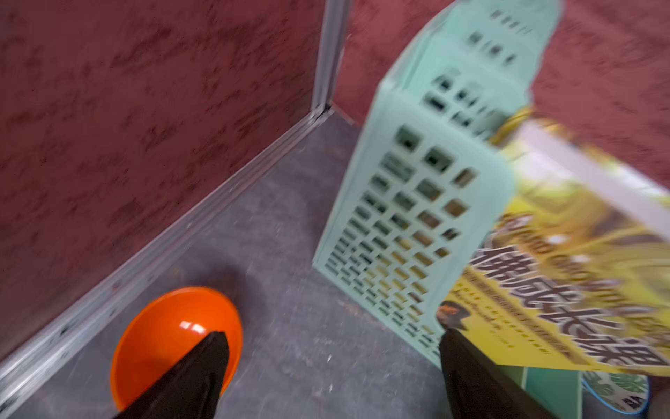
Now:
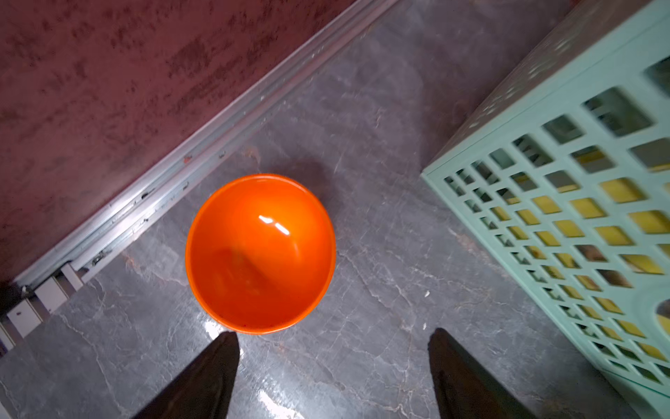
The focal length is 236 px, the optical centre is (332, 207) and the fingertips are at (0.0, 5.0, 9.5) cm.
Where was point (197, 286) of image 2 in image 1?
[120, 396]
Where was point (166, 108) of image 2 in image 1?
[101, 249]
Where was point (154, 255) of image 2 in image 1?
[74, 387]
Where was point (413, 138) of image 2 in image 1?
[304, 240]
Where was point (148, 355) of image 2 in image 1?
out of view
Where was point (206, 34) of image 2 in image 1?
[141, 195]
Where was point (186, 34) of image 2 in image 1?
[125, 198]
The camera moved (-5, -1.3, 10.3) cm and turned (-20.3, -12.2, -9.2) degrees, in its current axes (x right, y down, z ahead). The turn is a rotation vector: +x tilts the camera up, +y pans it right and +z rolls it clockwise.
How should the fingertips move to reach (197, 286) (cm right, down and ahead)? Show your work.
Same point in image 1: (120, 396)
Lens distortion: small, but non-square pixels can throw off triangulation
Estimated depth: about 17.1 cm
Right of the camera: about -9.8 cm
Down from the camera: about 5.3 cm
Offset = (right, down, depth) - fingertips = (-9.8, 5.3, 17.1) - (0.0, 5.0, 9.5) = (-9.8, 0.3, 7.6) cm
Would the fingertips close on that exact spot? no
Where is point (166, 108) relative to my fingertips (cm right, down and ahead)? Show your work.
Same point in image 1: (101, 249)
Lens distortion: small, but non-square pixels can throw off triangulation
Estimated depth: about 24.0 cm
Right of the camera: about -17.0 cm
Down from the camera: about -9.5 cm
Offset = (right, down, depth) - fingertips = (-17.0, -9.5, 24.0) - (0.0, 5.0, 9.5) = (-17.0, -14.5, 14.5) cm
Would the fingertips close on that exact spot? no
